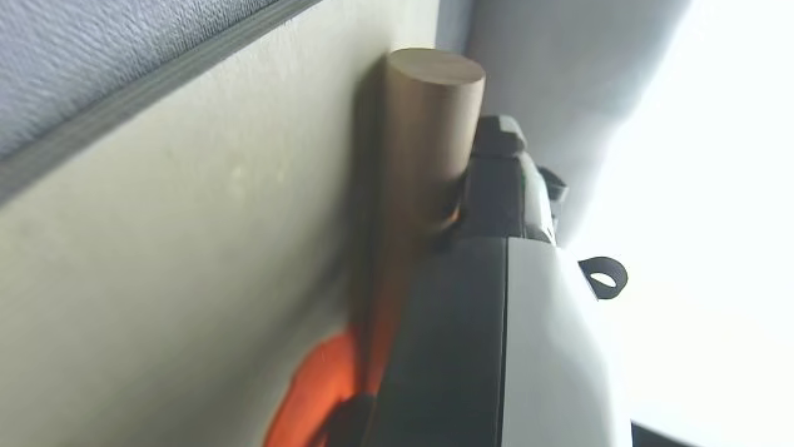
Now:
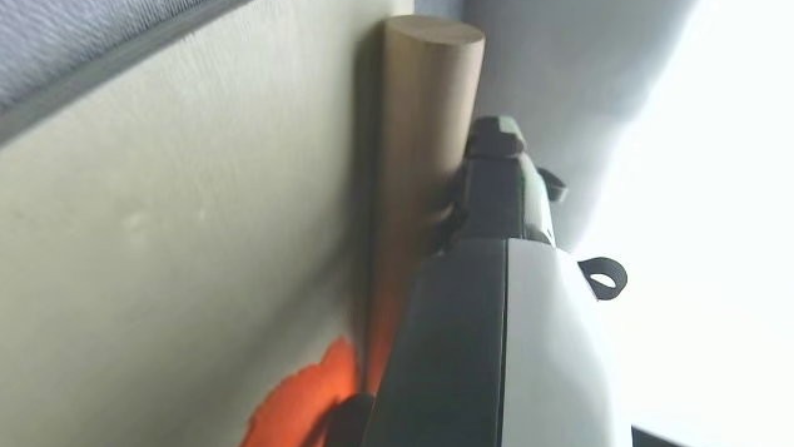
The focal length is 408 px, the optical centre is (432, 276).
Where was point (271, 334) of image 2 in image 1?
[308, 304]
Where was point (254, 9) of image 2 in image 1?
[320, 4]
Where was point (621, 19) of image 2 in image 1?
[617, 25]
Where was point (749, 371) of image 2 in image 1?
[736, 362]
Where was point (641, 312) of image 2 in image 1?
[633, 306]
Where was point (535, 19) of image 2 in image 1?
[536, 24]
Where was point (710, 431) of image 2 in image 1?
[699, 423]
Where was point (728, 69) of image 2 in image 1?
[714, 73]
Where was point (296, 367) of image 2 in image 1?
[324, 340]
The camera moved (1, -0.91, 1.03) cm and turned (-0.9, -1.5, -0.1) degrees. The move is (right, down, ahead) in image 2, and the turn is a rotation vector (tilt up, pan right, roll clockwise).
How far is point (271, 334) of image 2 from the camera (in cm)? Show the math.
In image 1: (308, 304)
Lens distortion: small
With the camera's turn undone = (308, 304) rotated by (0.9, 1.5, 0.1) degrees = (320, 297)
Parallax in x = 320 - 271 = 49 px
Pixels from centre = 320 - 432 = -112 px
Depth = (focal length * move right - pixels from centre * move ahead) / parallax = (408 * 1 - (-112) * 1.03) / 49 = (408 - (-115.36)) / 49 = 523.36 / 49 = 10.7 cm
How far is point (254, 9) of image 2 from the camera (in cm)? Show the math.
In image 1: (320, 4)
Lens distortion: too large to triangulate
Estimated depth: about 6.5 cm
